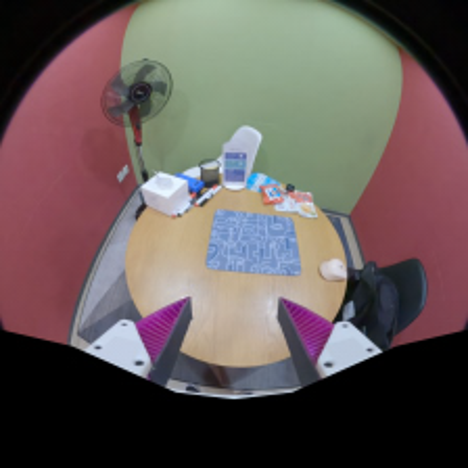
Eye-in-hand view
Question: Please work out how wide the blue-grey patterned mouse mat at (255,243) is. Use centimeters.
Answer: 30.0 centimeters.

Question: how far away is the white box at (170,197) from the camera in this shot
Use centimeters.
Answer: 59.1 centimeters.

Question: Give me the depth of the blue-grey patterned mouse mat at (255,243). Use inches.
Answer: 23.8 inches.

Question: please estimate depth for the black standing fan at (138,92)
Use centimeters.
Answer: 63.7 centimeters.

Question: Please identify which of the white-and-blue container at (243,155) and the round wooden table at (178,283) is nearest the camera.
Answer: The round wooden table.

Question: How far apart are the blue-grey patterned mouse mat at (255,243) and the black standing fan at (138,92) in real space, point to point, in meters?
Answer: 0.972 meters.

